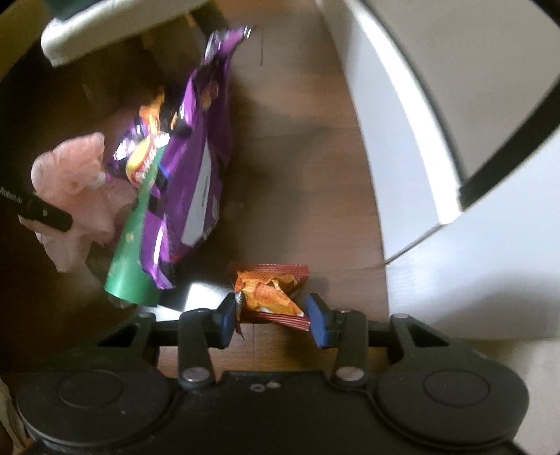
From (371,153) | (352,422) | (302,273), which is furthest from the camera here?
(371,153)

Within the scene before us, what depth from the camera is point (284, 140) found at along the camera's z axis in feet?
0.83

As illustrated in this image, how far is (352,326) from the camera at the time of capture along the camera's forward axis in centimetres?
8.4

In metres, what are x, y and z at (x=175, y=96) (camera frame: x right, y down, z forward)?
(-0.126, -0.175, 0.268)

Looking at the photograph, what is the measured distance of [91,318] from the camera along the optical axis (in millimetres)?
204

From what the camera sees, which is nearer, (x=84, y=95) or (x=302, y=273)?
(x=302, y=273)

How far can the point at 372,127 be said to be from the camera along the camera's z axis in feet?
0.71

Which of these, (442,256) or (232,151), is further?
(232,151)

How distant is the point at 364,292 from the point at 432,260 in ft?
0.27

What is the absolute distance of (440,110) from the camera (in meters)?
0.12

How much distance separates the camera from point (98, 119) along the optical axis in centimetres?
28.9

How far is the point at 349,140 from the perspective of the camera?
0.820 feet

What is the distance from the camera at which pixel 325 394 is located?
0.164 ft

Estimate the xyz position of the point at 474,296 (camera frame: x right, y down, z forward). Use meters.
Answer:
(0.087, 0.026, 0.088)

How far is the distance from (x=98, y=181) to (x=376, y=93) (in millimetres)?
258

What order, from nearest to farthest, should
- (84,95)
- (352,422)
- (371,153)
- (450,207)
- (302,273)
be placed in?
1. (352,422)
2. (450,207)
3. (302,273)
4. (371,153)
5. (84,95)

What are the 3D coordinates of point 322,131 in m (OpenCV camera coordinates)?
(0.047, -0.113, 0.255)

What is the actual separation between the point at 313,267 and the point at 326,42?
0.36 m

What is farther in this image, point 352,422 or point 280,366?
point 280,366

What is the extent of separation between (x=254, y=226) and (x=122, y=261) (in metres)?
0.11

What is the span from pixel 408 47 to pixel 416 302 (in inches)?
7.21

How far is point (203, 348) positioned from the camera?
2.69 inches

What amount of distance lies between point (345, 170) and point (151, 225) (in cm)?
18.1
